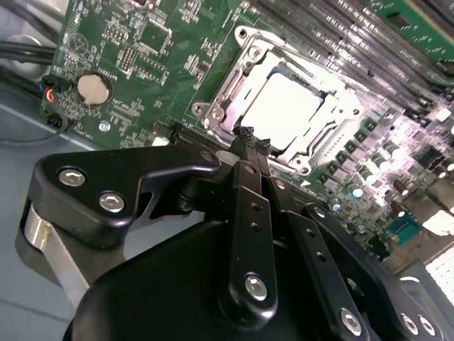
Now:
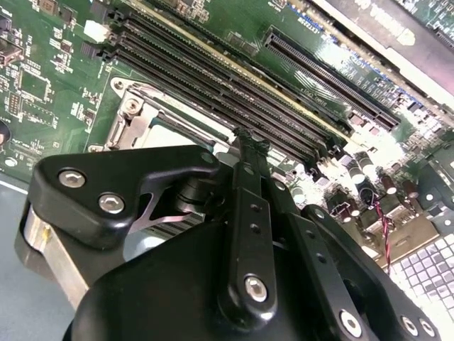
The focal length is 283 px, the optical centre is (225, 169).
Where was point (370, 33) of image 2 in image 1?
out of view
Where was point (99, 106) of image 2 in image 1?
[216, 58]
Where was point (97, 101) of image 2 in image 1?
[214, 53]
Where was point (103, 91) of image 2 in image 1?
[224, 41]
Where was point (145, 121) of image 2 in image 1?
[265, 71]
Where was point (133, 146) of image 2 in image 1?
[244, 99]
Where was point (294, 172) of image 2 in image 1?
[392, 128]
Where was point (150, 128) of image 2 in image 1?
[267, 79]
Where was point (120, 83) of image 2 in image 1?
[243, 32]
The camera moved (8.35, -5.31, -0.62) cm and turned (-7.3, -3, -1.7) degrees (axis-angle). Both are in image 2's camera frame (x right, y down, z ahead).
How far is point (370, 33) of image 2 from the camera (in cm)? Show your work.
Match in image 1: out of view, so can't triangulate
Depth: about 7.6 cm
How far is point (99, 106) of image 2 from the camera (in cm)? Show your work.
Match in image 1: (216, 58)
Lens distortion: small
Without the rotation = (216, 58) rotated by (7.3, 3, 1.7) degrees = (235, 14)
Shift in x = 235 - 99 = 136 px
Pixels from centre = 235 - 225 = 10 px
Depth = (focal length * move right - pixels from centre * move ahead) / shift = (283 * 8.35 - 10 * (-0.62)) / 136 = (2363.05 - (-6.2)) / 136 = 2369.25 / 136 = 17.4 cm
